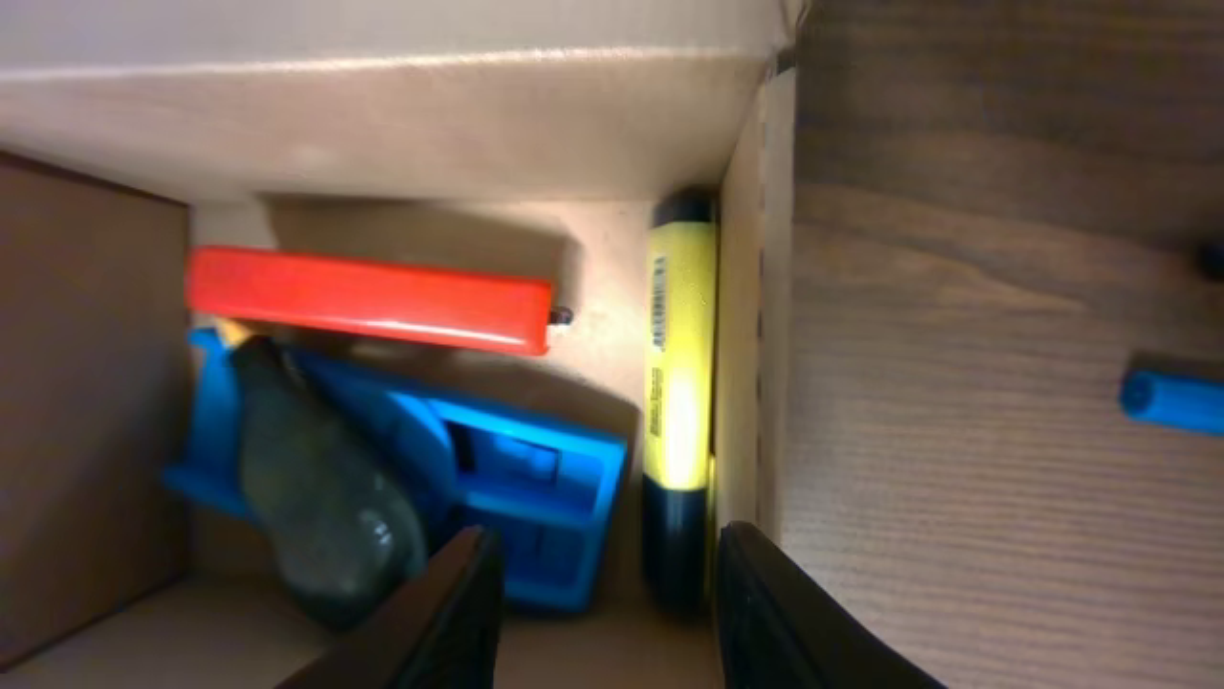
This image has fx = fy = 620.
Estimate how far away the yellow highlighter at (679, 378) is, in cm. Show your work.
Physical size ≈ 12.2 cm
Edges: (674, 611), (684, 196)
Apparent size = √((684 − 674)² + (611 − 196)²) = 415 px
Distance = focal length × physical size ÷ apparent size = 620 × 12.2 ÷ 415 = 18.2 cm
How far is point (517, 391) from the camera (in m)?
0.206
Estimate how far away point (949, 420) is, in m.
0.193
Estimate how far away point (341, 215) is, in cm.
21.2
